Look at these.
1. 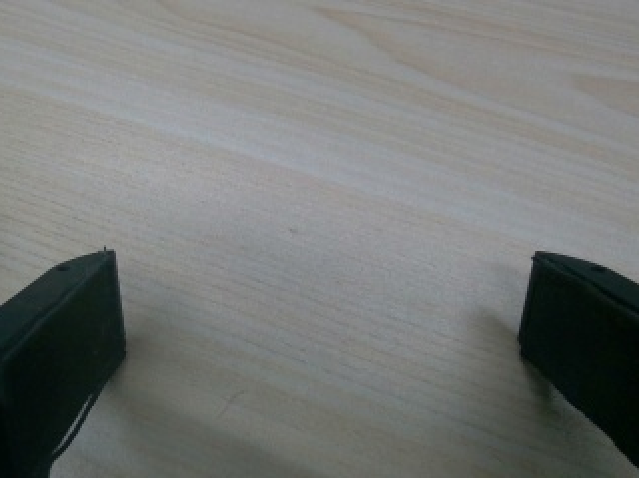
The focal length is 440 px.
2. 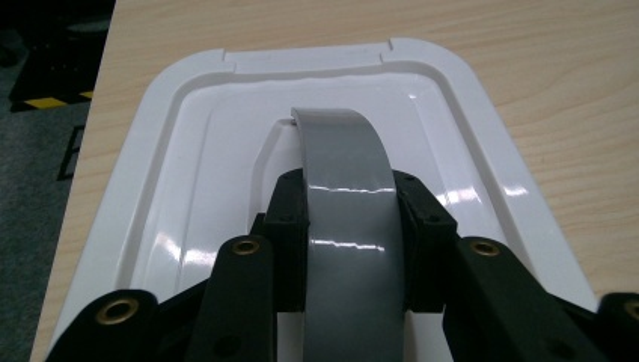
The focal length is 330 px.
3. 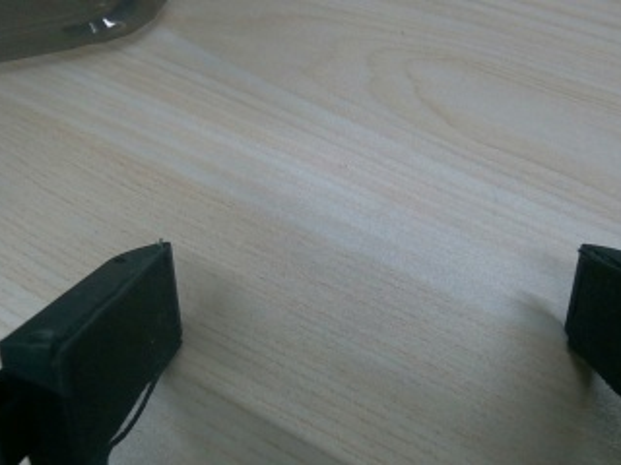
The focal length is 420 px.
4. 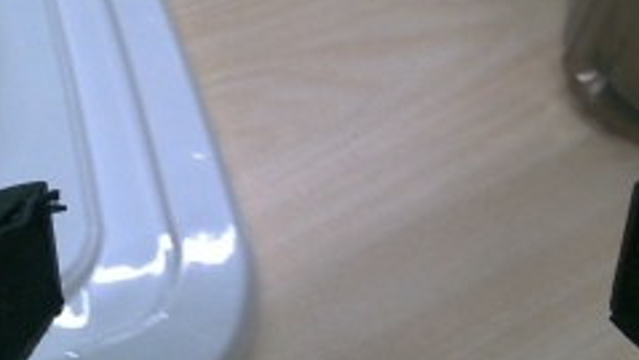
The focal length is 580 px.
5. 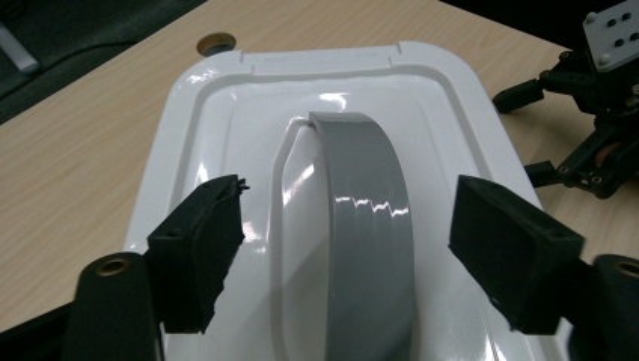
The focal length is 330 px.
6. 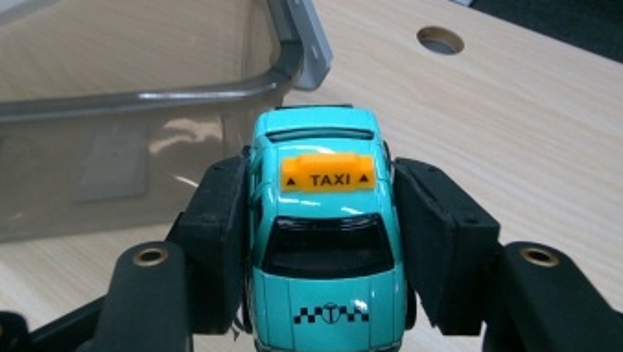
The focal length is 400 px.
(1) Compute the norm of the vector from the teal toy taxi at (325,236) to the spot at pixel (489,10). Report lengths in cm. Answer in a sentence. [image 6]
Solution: It comes to 191.0cm.
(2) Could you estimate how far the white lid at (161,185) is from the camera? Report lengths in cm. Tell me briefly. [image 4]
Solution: 16.2cm from the camera.
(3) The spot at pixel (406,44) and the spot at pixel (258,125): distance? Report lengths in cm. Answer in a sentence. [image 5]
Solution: It comes to 10.0cm.
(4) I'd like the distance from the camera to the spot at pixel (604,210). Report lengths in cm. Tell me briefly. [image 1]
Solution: Approximately 12.2cm.
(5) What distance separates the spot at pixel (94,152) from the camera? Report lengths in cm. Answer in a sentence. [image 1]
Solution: The camera is 11.9cm from the spot at pixel (94,152).
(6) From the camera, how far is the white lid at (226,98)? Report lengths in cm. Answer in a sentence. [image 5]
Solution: I'd say 18.5cm.
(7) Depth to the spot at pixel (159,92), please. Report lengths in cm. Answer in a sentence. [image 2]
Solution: I'd say 16.7cm.
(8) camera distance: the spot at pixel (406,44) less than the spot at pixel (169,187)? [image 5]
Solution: No
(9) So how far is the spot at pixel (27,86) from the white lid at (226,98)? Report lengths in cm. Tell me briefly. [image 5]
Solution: Somewhere around 161.2cm.
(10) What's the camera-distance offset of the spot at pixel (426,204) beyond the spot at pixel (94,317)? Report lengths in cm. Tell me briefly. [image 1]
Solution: About 5.1cm.
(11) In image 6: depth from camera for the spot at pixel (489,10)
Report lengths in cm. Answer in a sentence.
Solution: The camera is 169.5cm from the spot at pixel (489,10).
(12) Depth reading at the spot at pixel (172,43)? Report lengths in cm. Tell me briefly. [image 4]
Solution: Looks like 18.7cm.
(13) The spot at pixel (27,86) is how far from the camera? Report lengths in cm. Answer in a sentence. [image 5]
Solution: I'd estimate 130.1cm.
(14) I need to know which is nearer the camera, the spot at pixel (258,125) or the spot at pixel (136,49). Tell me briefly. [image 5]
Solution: Going with the spot at pixel (258,125).
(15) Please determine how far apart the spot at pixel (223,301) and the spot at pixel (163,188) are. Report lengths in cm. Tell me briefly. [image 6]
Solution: About 17.2cm, straight-line.
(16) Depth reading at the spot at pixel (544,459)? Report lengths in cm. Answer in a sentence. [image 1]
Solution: It's 9.2cm away.
